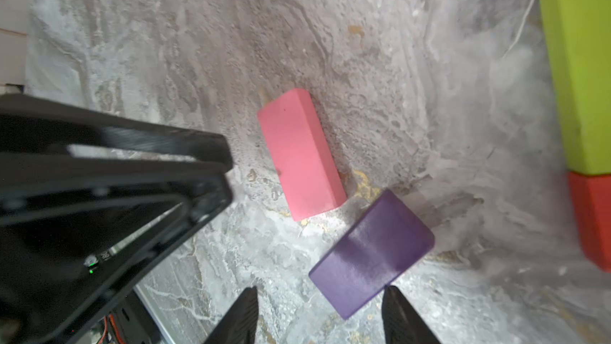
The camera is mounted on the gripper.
In the plane at right angles to the fingers, the tool must move to align with the purple block at pixel (x=389, y=238) by 29 mm right and 13 mm up.
Reaching the pink block at pixel (x=289, y=120) means the fingers travel 18 mm left, 52 mm up and 56 mm forward.
By my estimate, the purple block at pixel (x=389, y=238) is 107 mm from the camera.
